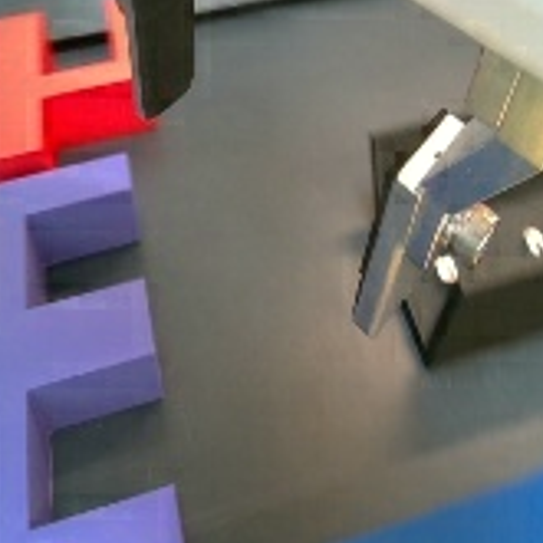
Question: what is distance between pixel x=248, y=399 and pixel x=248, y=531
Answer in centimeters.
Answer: 4.4

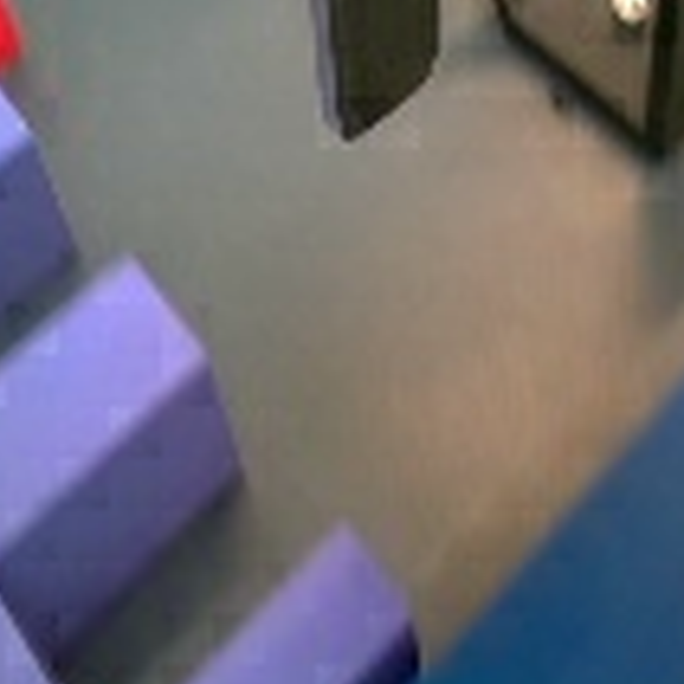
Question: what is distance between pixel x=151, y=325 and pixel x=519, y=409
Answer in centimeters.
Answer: 8.2

